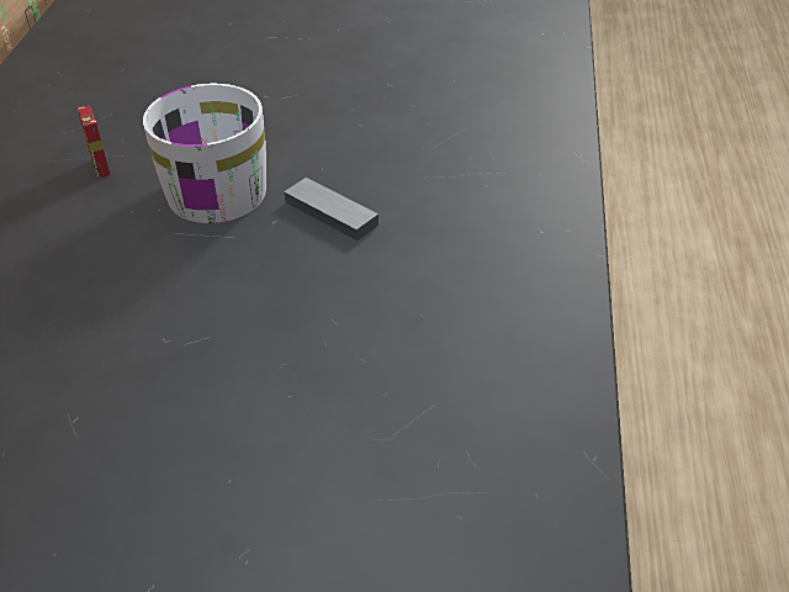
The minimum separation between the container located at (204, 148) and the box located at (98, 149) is 5.9 centimetres.
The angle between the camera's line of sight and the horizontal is 42 deg.
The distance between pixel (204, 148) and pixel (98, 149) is 14.8 centimetres.
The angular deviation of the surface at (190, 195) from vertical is 5 deg.
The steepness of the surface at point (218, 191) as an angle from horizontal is 85 deg.
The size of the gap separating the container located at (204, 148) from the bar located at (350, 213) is 1.9 centimetres.
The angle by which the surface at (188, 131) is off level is 86 deg.
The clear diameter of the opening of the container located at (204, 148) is 9.4 centimetres.
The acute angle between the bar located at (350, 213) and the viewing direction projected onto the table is 48 deg.
